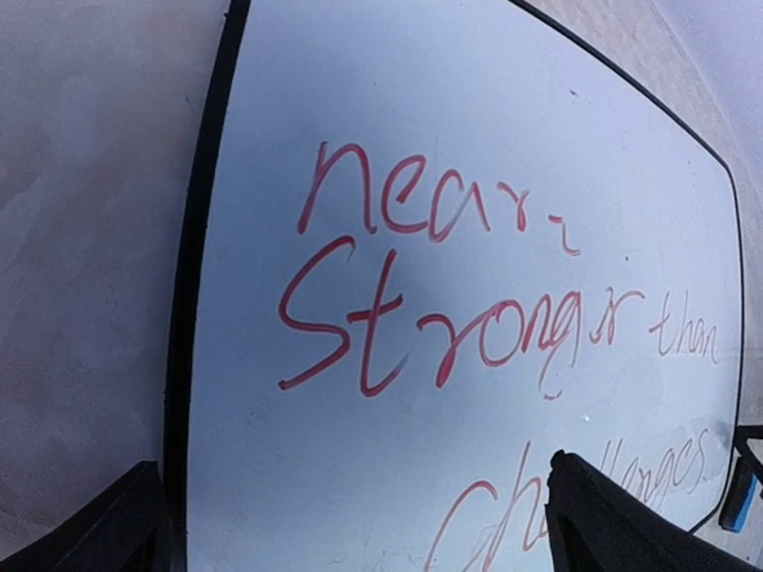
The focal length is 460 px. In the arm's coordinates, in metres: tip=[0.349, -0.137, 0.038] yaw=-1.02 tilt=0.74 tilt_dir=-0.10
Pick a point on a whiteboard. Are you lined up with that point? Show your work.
Whiteboard: pixel (472, 257)
Going straight down, the gripper lands at: (311, 459)
Gap right in the image ≈ 0.058 m
Gap up in the image ≈ 0.058 m
Image right, in the arm's axes = (cos(yaw), sin(yaw)) = (cos(-1.02), sin(-1.02)) = (0.523, -0.852)
Image up, in the arm's axes = (-sin(yaw), cos(yaw)) = (0.852, 0.523)
Move = gap right × image right + gap up × image up = 0.058 × (0.523, -0.852) + 0.058 × (0.852, 0.523) = (0.080, -0.019) m
Target = tip + move = (0.349, -0.137) + (0.080, -0.019) = (0.429, -0.156) m
Distance to move = √(0.080² + (-0.019)²) = 0.082 m
Lined up (within 0.02 m)? 0.082 ≥ 0.02, so no
